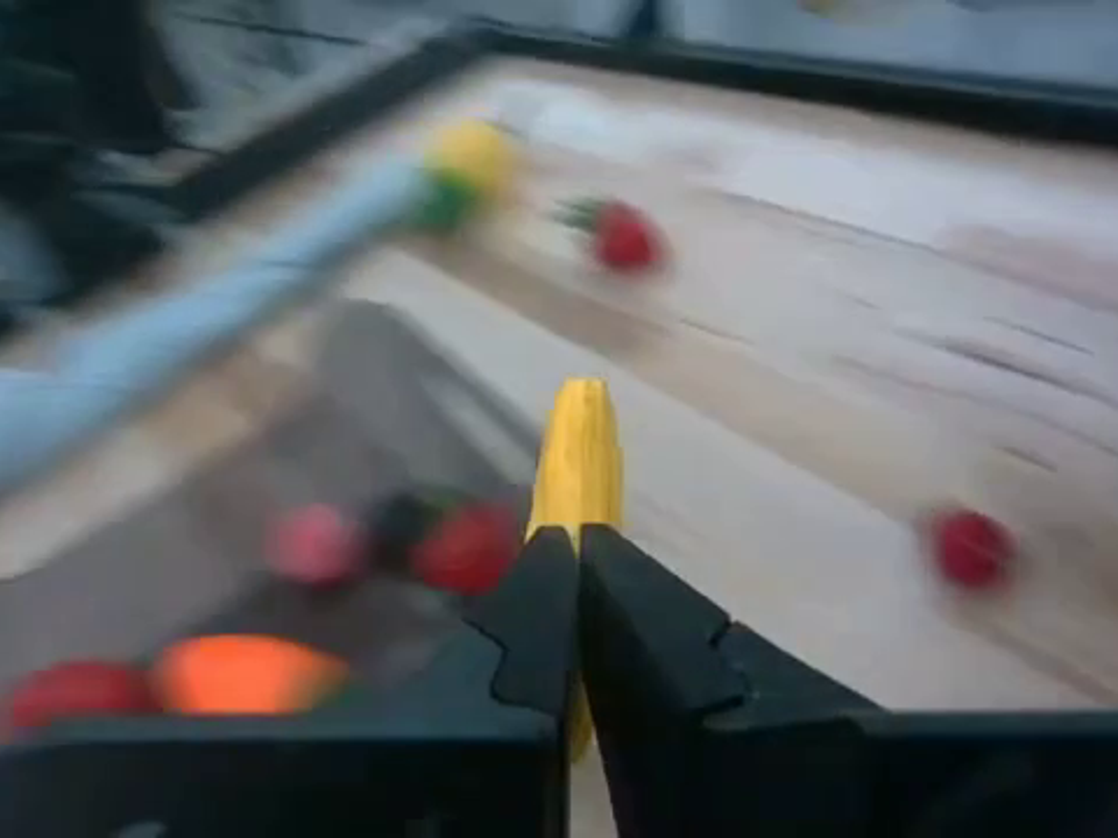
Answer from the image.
Prompt: What would you say the width of the pink berry at (315, 536) is?
Response: 3.2 centimeters

Prompt: How far off is the small red berry at (972, 545) from whoever took this picture?
Response: 21.0 centimeters

Prompt: Find the true width of the small red berry at (972, 545).
Response: 2.1 centimeters

Prompt: Q: distance between the small red berry at (972, 545) and the pink berry at (315, 536)?
Response: 20.5 centimeters

